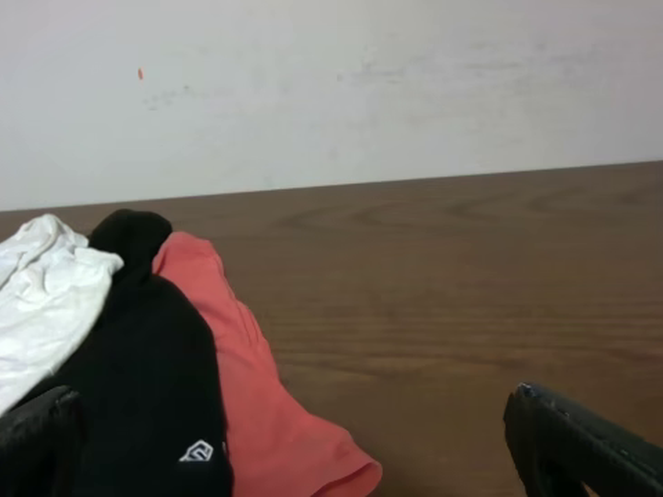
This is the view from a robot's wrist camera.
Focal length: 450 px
Compared with the surface at (591, 329), is the surface at (160, 187) closer to the camera? no
Looking from the camera, how much further away is the surface at (478, 261) than the surface at (575, 434), in mm? 368 millimeters
What distance separates the surface at (598, 322) from the camera, in mm? 365 millimeters
I'm wondering how far the surface at (598, 322) is from the surface at (478, 261). (Unit: mm) 114 millimeters
From the camera, how far is the surface at (73, 329), in mm? 347 millimeters
Looking at this photo, what's the depth of the surface at (275, 318), in mm? 380 millimeters
Tell me the distance between the surface at (575, 434) and the surface at (591, 329). (Unit: mm) 324 millimeters
